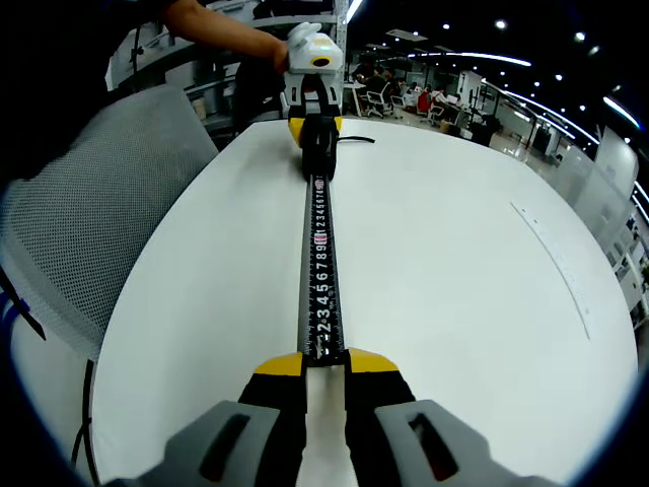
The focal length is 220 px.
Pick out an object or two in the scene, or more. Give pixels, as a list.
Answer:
- mesh chair (92, 233)

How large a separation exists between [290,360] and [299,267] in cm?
9.8

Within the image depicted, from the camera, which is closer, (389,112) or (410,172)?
(410,172)

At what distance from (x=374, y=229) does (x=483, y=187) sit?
29.6cm

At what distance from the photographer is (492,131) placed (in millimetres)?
3279

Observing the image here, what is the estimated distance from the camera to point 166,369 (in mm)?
108

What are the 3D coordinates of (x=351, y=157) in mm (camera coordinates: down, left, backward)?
(-163, -40, -349)

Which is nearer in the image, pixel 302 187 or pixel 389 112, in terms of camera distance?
pixel 302 187

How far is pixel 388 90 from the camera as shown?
342.7cm

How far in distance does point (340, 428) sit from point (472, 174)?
489mm

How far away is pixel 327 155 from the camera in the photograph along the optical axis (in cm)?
25.2

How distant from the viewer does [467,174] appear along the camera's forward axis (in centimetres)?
36.2

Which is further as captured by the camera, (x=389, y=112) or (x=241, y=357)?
(x=389, y=112)

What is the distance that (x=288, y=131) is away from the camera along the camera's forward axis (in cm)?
46.3

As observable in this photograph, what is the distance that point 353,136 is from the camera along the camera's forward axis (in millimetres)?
414

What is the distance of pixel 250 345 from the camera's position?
13.2 cm

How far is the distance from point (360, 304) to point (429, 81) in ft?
20.720

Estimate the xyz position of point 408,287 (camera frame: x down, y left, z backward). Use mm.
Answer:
(31, -67, -171)
